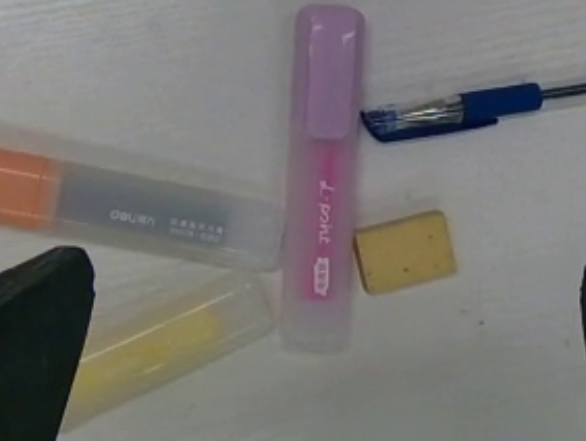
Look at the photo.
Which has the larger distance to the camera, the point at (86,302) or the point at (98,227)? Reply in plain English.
The point at (98,227) is more distant.

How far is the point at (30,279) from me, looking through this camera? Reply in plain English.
13.0 cm.

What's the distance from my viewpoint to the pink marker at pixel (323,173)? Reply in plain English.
Maybe 27.4 cm.

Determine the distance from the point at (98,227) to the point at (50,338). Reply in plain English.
It comes to 14.1 cm.

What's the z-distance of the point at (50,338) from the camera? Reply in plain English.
Roughly 13.7 cm from the viewpoint.

